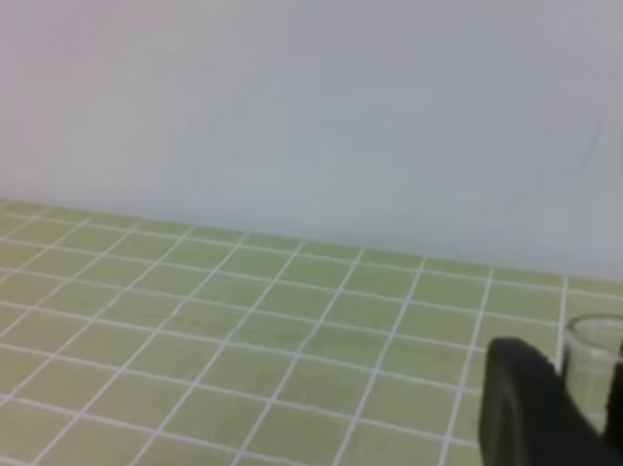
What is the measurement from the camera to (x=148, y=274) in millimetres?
526

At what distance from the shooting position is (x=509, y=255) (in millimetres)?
516

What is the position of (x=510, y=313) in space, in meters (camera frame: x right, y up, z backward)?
(0.128, -0.052, -0.462)

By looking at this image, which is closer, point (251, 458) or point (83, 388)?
point (251, 458)

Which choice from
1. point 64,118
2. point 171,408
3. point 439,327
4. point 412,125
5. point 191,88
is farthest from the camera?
point 64,118

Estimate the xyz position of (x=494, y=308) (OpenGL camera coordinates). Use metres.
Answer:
(0.119, -0.049, -0.467)

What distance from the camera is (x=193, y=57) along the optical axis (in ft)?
1.754

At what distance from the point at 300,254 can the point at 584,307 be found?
0.203m

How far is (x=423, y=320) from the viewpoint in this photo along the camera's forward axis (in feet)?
1.499

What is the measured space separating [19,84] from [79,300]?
21.9cm

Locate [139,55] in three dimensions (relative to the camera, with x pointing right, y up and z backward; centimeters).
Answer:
(-13.2, 13.6, -55.1)

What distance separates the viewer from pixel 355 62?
0.495 metres

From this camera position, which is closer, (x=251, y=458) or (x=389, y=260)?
(x=251, y=458)

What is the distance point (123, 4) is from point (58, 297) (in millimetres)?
221

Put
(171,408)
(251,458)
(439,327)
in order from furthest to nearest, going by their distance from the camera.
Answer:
(439,327)
(171,408)
(251,458)

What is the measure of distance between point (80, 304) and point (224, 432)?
17.4 cm

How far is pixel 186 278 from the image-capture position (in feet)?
1.701

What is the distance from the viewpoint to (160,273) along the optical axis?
0.527 metres

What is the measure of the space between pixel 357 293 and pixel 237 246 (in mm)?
119

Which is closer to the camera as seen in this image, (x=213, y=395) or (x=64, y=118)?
(x=213, y=395)

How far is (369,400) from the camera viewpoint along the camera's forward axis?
38.9 cm

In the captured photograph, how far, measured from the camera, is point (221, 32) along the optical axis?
0.518 metres

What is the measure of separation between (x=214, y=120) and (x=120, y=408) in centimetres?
24.6
